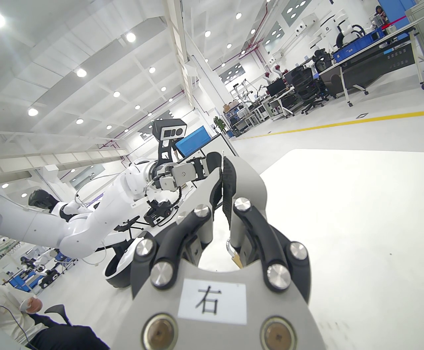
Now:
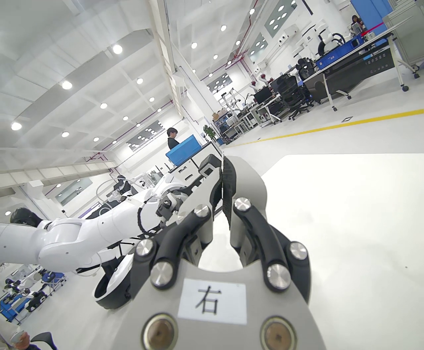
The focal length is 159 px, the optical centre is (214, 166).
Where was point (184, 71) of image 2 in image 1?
[196, 60]
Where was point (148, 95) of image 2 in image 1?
[160, 84]
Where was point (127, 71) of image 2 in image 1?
[139, 59]
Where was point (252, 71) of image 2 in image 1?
[266, 62]
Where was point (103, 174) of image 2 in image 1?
[115, 161]
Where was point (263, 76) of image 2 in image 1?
[277, 67]
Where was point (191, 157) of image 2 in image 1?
[200, 148]
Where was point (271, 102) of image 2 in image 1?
[284, 95]
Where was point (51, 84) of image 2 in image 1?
[66, 71]
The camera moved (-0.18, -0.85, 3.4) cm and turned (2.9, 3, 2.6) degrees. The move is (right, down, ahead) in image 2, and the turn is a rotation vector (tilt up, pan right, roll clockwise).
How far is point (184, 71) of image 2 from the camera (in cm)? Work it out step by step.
In image 1: (196, 60)
Lens distortion: small
Corrected for the turn = (196, 60) rotated by (-2.9, -3, -2.6) degrees = (184, 72)
Shift in y = 72 - 71 = 1 px, too small to triangulate
Estimated depth ≈ 525.2 cm
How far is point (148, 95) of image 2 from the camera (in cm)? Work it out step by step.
In image 1: (160, 84)
Lens distortion: small
Corrected for the turn = (160, 84) rotated by (-2.9, -3, -2.6) degrees = (148, 95)
Shift in x = 148 - 148 = 0 px, too small to triangulate
Estimated depth ≈ 585.4 cm
